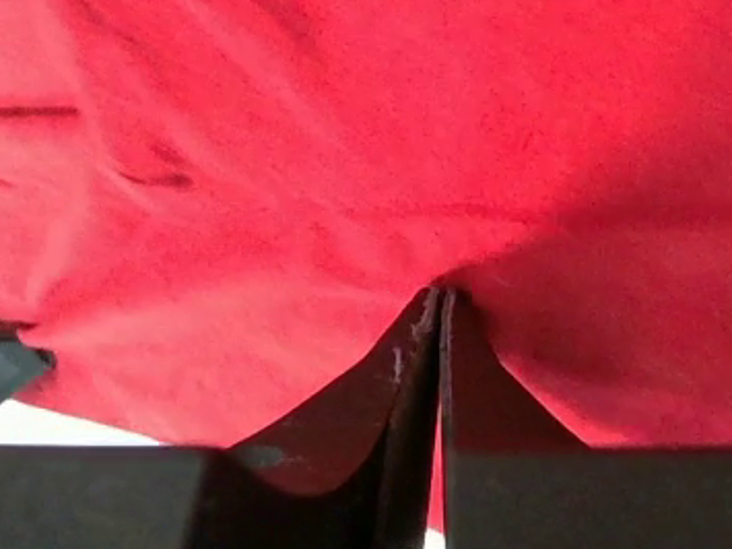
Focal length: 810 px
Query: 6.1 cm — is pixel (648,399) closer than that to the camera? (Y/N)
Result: N
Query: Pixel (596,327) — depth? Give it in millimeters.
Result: 130
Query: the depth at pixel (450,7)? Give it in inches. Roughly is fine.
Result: 4
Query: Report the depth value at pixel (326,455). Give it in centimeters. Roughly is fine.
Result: 8
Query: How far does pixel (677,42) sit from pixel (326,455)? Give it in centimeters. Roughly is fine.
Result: 6
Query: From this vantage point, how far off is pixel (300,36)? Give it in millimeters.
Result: 129
